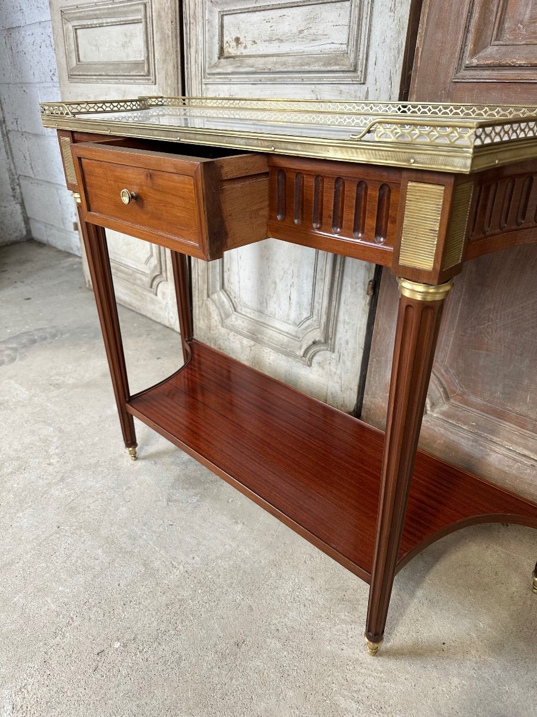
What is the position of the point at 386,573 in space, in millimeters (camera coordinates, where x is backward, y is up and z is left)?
(-882, -379, -208)

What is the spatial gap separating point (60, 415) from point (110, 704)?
0.98 metres

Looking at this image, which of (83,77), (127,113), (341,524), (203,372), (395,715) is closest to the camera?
(395,715)

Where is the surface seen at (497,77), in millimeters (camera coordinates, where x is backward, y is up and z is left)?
(-941, 527, -432)

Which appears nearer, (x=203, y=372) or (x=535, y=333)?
(x=535, y=333)

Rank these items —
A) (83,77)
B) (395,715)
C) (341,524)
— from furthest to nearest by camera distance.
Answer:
(83,77) > (341,524) > (395,715)

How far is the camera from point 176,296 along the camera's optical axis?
162 cm

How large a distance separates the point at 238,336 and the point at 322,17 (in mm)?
978

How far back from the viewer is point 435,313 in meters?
0.66

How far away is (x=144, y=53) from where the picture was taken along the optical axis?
68.4 inches

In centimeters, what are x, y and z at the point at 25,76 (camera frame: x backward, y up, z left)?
(-286, 161, 139)

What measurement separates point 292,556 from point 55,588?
1.73 ft

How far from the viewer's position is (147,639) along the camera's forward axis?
99cm

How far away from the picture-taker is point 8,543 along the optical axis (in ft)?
3.95

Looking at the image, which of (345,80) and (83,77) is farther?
(83,77)

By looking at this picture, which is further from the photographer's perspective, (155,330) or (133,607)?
(155,330)

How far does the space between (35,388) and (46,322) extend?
1.87 ft

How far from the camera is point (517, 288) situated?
3.48 feet

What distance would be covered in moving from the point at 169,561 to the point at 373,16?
51.3 inches

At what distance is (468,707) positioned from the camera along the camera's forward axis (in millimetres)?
881

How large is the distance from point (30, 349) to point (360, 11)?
1.69 m

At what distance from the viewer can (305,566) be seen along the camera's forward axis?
1.15 meters

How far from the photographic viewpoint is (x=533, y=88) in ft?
2.98
